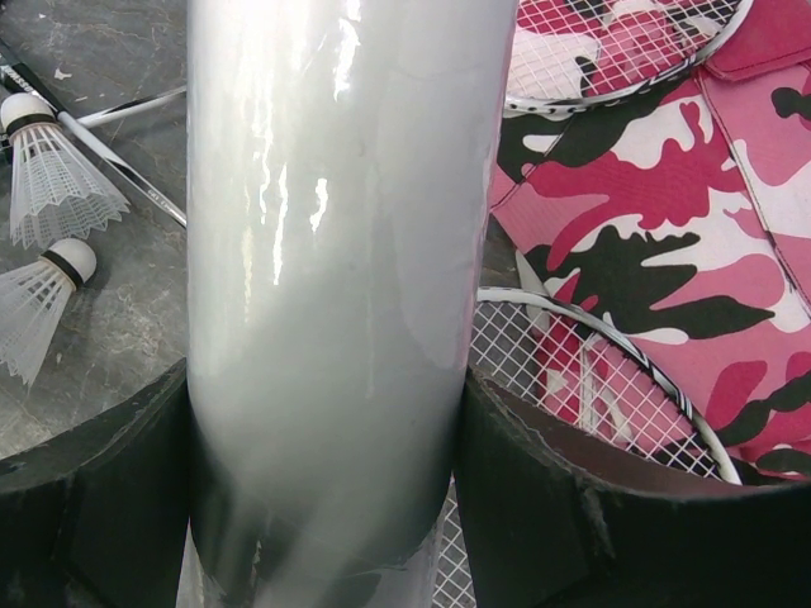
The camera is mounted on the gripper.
Input: Is the white shuttlecock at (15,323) to the right of the gripper? Reply YES or NO.
Output: NO
Input: If the white shuttlecock were picked up and set down at the pink camouflage cloth at (683,202), which way would it have moved across the image: left or right?
Output: Right
Input: I need the white shuttlecock at the long white tube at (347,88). Do I move it left or right in the picture?
Output: Right
Input: with the white shuttlecock as reference, is the long white tube up or down in the image
Output: Up
Input: does moving the long white tube to the pink camouflage cloth at (683,202) mean bringing it closer to the camera or farther from the camera?
Output: Farther
Input: in the picture, is the white shuttlecock down or up relative to the pink camouflage cloth at (683,202)?
Output: Down
